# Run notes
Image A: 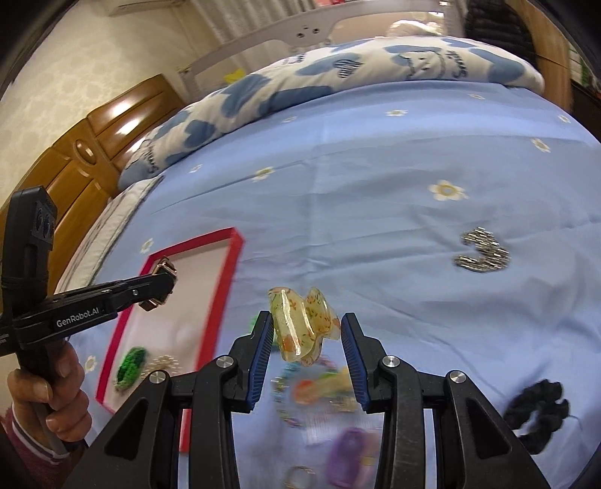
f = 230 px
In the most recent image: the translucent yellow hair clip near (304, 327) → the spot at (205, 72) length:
1.850 meters
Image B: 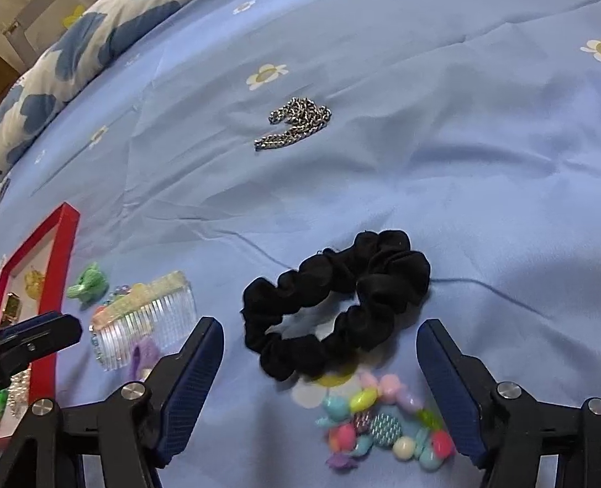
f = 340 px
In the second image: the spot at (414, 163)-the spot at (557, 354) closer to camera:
the spot at (557, 354)
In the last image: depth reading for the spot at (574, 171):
0.141 meters
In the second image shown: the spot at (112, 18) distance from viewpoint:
0.650 meters
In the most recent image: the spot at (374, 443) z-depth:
0.121 meters
